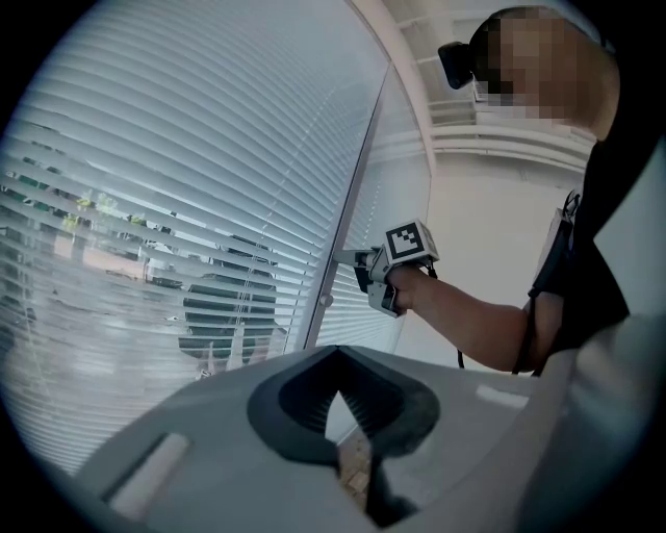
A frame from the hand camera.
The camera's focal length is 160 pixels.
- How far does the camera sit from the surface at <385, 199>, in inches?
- Around 23.4 inches.
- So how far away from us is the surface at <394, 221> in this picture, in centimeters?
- About 69.6 centimeters.
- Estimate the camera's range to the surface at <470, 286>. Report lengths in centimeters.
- Approximately 94.4 centimeters.
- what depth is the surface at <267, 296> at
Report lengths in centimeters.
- I'd say 28.9 centimeters.
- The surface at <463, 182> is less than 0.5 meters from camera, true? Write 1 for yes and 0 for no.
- 0
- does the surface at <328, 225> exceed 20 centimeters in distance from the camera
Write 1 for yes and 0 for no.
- 1
